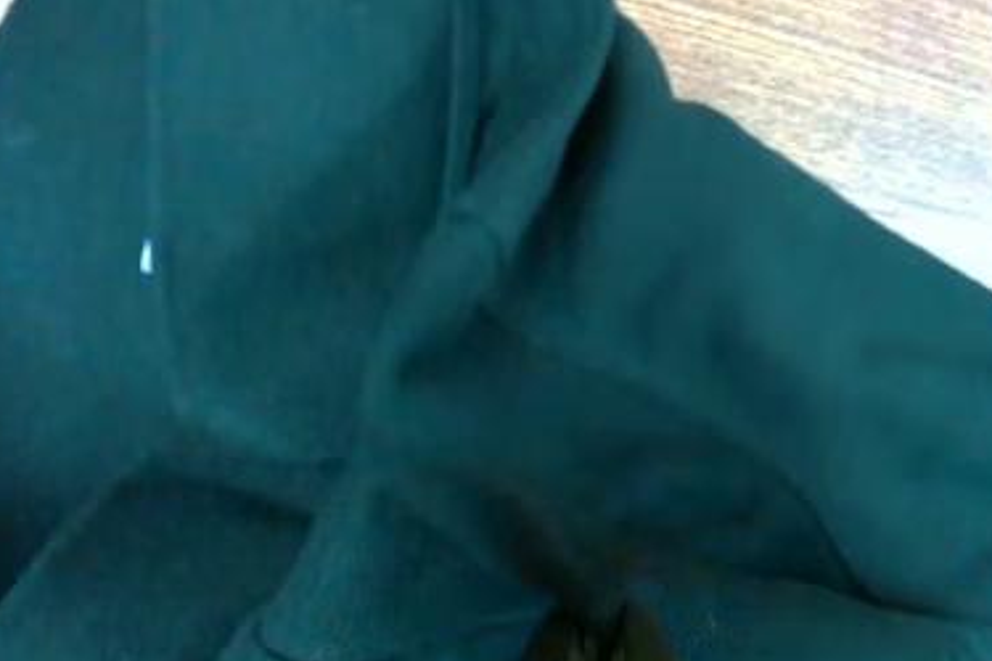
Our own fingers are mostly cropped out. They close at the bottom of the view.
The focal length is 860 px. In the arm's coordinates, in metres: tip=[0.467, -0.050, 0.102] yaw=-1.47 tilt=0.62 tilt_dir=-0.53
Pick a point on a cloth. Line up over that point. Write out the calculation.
Cloth: at (403, 355)
Spot straight below the gripper: (411, 502)
Error right in the image: about -0.003 m
Error up in the image: about 0.034 m
Image right, in the arm's axes = (cos(yaw), sin(yaw)) = (cos(-1.47), sin(-1.47)) = (0.101, -0.995)
Image up, in the arm's axes = (-sin(yaw), cos(yaw)) = (0.995, 0.101)
Move = error right * image right + error up * image up = -0.003 * (0.101, -0.995) + 0.034 * (0.995, 0.101) = (0.034, 0.006) m
Target = tip + move = (0.467, -0.050) + (0.034, 0.006) = (0.501, -0.044) m
Length of the move = sqrt(0.034^2 + 0.006^2) = 0.035 m
Lined up already (within 0.02 m)? 0.035 >= 0.02, so no
